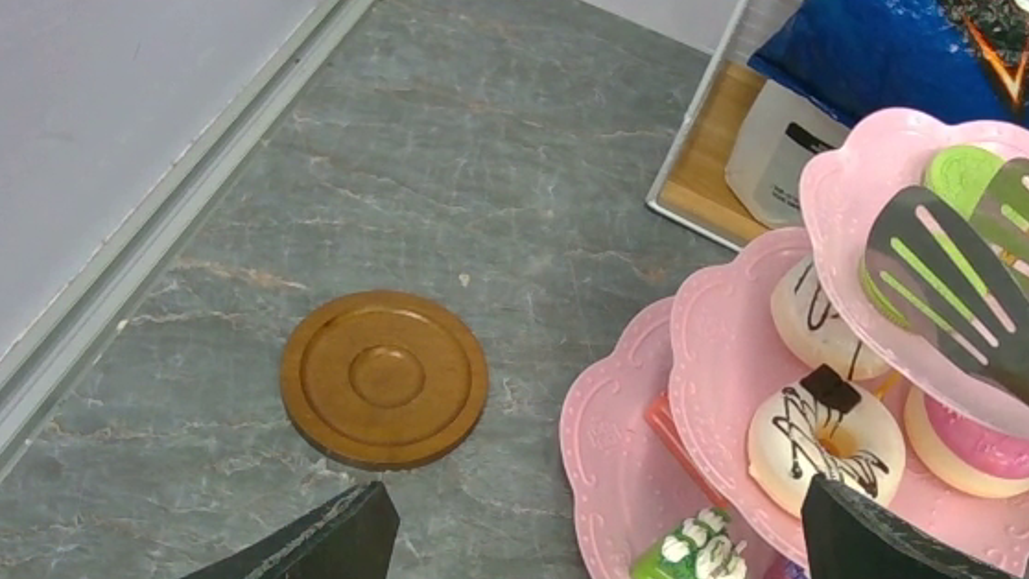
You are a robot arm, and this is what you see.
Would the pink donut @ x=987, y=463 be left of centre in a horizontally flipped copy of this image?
yes

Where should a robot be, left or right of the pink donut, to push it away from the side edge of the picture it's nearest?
right

